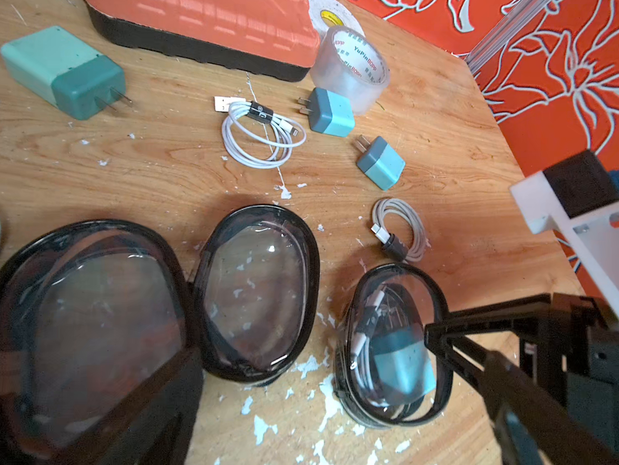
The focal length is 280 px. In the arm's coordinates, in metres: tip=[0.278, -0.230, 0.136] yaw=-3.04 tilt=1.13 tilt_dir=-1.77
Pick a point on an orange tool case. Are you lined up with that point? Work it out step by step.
Orange tool case: pixel (228, 15)
Where the gripper would land, going straight down: (264, 379)
Offset right in the image ≈ -0.080 m
Offset up in the image ≈ 0.241 m
Image right, in the arm's axes = (cos(yaw), sin(yaw)) = (cos(-3.04), sin(-3.04)) = (-0.995, -0.101)
Image up, in the arm's axes = (-sin(yaw), cos(yaw)) = (0.101, -0.995)
Move = offset right × image right + offset up × image up = -0.080 × (-0.995, -0.101) + 0.241 × (0.101, -0.995) = (0.104, -0.232) m
Goal = tip + move = (0.278, -0.230) + (0.104, -0.232) = (0.382, -0.462) m
Distance to move = √(0.104² + (-0.232)²) = 0.254 m
Lined up (within 0.02 m)? 0.254 ≥ 0.02, so no
